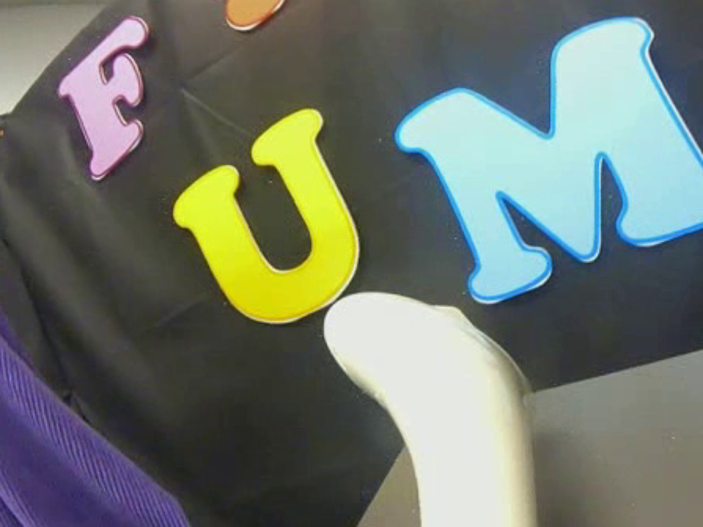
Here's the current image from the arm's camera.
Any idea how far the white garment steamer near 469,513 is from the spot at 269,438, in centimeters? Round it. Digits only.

79

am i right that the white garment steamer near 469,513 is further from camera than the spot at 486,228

no

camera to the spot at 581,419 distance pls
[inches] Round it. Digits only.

11

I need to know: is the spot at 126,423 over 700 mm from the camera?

yes

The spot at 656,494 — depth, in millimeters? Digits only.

178

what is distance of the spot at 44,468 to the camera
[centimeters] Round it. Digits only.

23

